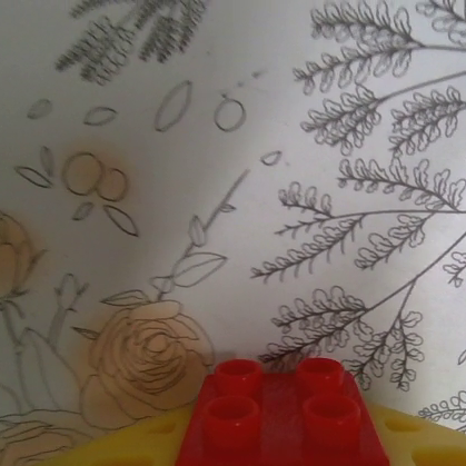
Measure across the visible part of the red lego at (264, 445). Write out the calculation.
Actual size ≈ 3.1 cm
Edge pixels: (181, 445), (380, 445)
Size in the image = 380 - 181 = 199 px
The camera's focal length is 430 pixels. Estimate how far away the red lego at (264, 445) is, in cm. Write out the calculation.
Distance from the camera = focal length × actual size / size in the image = 430 × 3.1 / 199 = 6.7 cm
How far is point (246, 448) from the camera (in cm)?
6.5
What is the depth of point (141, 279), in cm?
9.2
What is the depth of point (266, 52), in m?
0.085
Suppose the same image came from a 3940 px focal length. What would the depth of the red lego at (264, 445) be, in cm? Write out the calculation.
Distance from the camera = focal length × actual size / size in the image = 3940 × 3.1 / 199 = 61.4 cm
